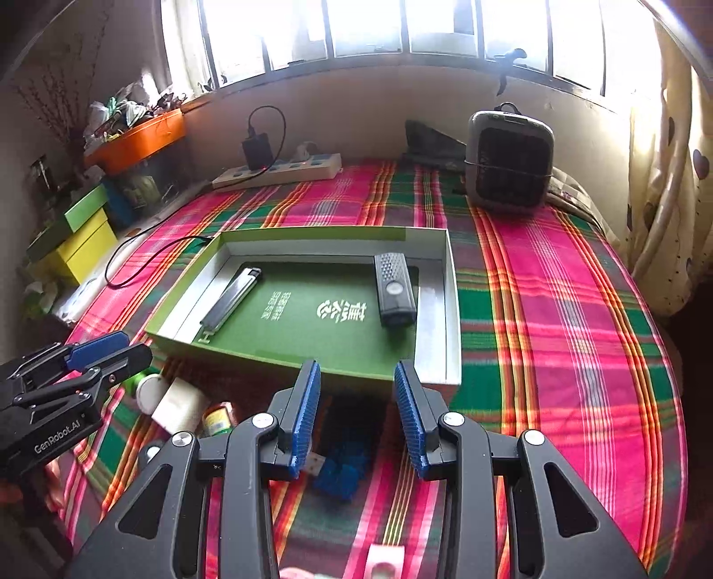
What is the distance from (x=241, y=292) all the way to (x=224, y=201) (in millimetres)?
293

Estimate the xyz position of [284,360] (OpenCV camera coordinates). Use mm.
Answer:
(-52, 46, 196)

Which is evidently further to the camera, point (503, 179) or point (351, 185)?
point (351, 185)

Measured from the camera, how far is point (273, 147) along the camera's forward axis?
0.51 m

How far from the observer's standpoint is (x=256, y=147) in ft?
1.41

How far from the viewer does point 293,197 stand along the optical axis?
397 mm

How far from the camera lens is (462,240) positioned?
0.917 ft

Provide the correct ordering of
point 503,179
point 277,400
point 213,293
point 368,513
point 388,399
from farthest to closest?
point 503,179 → point 213,293 → point 388,399 → point 368,513 → point 277,400

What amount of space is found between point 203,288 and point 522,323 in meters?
0.31

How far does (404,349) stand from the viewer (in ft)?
0.63

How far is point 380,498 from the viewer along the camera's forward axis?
125 mm

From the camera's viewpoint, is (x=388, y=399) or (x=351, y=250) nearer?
(x=388, y=399)

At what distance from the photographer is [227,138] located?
19.92 inches

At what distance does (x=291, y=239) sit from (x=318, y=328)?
0.348 feet

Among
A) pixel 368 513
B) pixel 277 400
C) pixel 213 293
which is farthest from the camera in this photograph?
pixel 213 293

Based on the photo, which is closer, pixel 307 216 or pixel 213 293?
pixel 213 293

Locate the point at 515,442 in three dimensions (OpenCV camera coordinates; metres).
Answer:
(0.051, 0.045, 0.067)

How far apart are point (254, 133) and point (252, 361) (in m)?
0.46

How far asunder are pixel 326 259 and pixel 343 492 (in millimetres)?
208

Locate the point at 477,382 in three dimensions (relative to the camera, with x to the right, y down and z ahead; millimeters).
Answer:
(83, 57, 168)

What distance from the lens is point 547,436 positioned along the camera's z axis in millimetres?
130

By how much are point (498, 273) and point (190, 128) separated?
0.71 metres

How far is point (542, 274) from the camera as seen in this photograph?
232 mm
